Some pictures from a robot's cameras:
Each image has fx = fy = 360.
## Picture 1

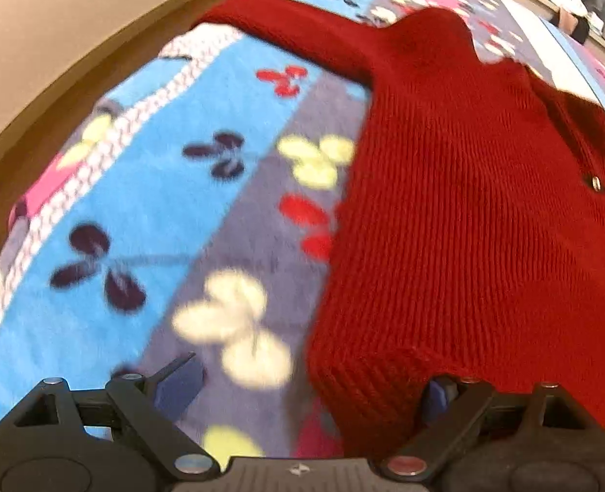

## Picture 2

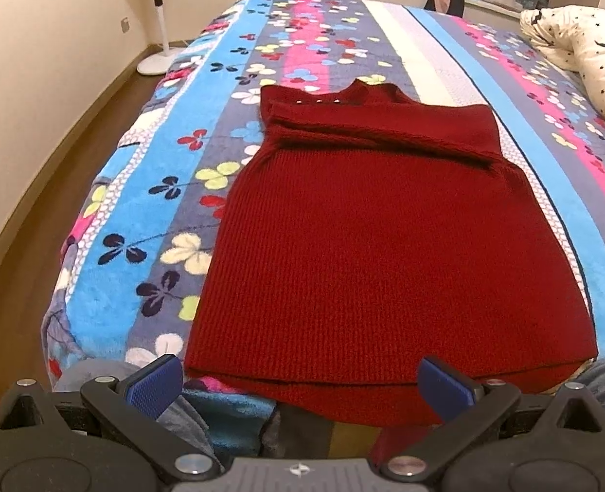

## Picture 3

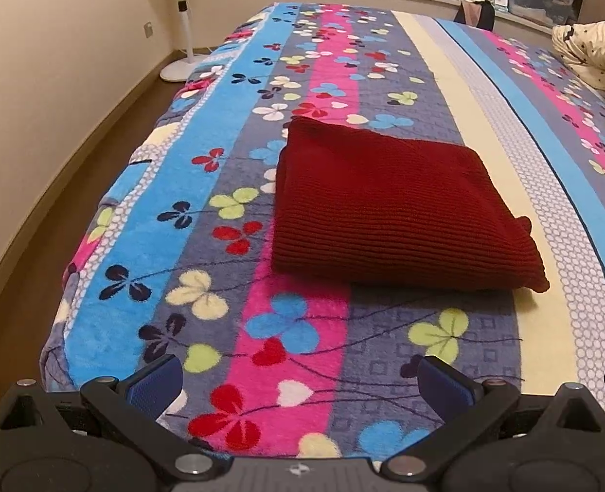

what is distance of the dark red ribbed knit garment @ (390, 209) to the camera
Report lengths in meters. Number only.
0.369
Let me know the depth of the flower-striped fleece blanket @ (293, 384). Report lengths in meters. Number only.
0.336
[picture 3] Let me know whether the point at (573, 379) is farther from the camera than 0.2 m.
Yes.
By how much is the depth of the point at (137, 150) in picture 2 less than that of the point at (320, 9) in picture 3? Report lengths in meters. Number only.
0.743
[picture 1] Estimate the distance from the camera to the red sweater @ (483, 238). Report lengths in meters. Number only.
0.258
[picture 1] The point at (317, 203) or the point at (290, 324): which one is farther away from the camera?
point at (317, 203)
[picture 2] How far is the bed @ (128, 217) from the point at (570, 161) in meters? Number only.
0.909
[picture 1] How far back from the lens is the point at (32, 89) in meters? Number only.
0.830
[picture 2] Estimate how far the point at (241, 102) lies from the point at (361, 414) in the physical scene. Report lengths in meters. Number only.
0.615
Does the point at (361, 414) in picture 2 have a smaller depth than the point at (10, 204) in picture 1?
Yes.
